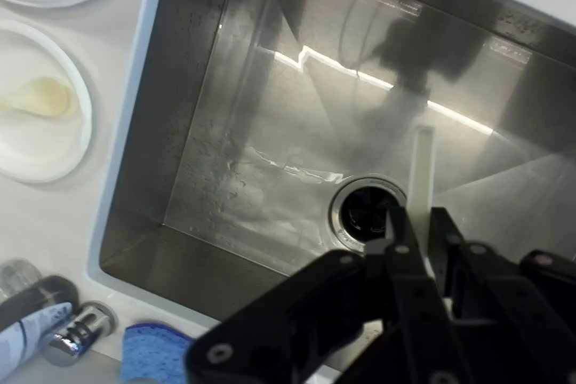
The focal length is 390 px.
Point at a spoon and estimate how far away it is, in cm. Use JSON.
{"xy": [45, 97], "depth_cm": 37.4}
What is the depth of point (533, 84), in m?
0.491
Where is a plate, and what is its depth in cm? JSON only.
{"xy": [53, 159], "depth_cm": 39.4}
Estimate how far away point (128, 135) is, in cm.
40.5
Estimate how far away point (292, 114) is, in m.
0.536
